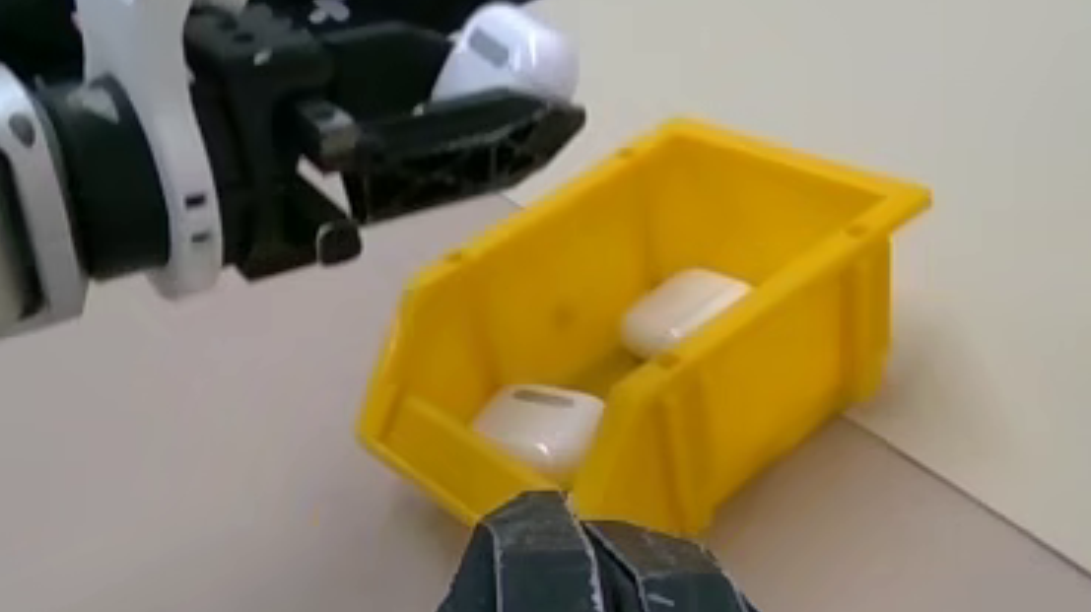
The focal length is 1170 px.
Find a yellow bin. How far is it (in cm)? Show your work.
Pixel: (524, 308)
Endpoints: (417, 274), (861, 401)
Size in the image = sqrt((861 - 417)^2 + (401 - 274)^2) = 462 px
Real size ≈ 16.2 cm
Depth = focal length * real size / size in the image = 1170 * 16.2 / 462 = 41.0 cm
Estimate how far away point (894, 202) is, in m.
0.382
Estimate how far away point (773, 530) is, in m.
0.383
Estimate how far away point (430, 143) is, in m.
0.311
